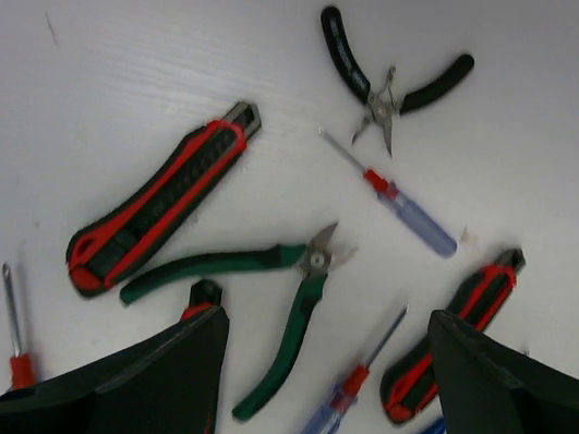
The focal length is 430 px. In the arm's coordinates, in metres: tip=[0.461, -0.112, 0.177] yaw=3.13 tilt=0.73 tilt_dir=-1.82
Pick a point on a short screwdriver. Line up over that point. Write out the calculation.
Short screwdriver: pixel (389, 195)
Spot straight below the gripper: (291, 258)
Gap right in the picture ≈ 0.067 m
Gap up in the picture ≈ 0.042 m
Picture right, in the arm's axes = (cos(yaw), sin(yaw)) = (cos(3.13), sin(3.13)) = (-1.000, 0.012)
Picture up, in the arm's axes = (-sin(yaw), cos(yaw)) = (-0.012, -1.000)
Move = gap right * picture right + gap up * picture up = 0.067 * (-1.000, 0.012) + 0.042 * (-0.012, -1.000) = (-0.068, -0.041) m
New position = tip + move = (0.461, -0.112) + (-0.068, -0.041) = (0.393, -0.153) m
Length of the move = sqrt((-0.068)^2 + (-0.041)^2) = 0.079 m
Lined up already (within 0.02 m)? 0.079 >= 0.02, so no
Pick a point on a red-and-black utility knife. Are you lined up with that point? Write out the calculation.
Red-and-black utility knife: pixel (111, 248)
Spot straight below the gripper: (291, 258)
Gap right in the picture ≈ -0.108 m
Gap up in the picture ≈ 0.010 m
Picture right, in the arm's axes = (cos(yaw), sin(yaw)) = (cos(3.13), sin(3.13)) = (-1.000, 0.012)
Picture up, in the arm's axes = (-sin(yaw), cos(yaw)) = (-0.012, -1.000)
Move = gap right * picture right + gap up * picture up = -0.108 * (-1.000, 0.012) + 0.010 * (-0.012, -1.000) = (0.108, -0.011) m
New position = tip + move = (0.461, -0.112) + (0.108, -0.011) = (0.569, -0.123) m
Length of the move = sqrt(0.108^2 + (-0.011)^2) = 0.109 m
Lined up (within 0.02 m)? 0.109 >= 0.02, so no
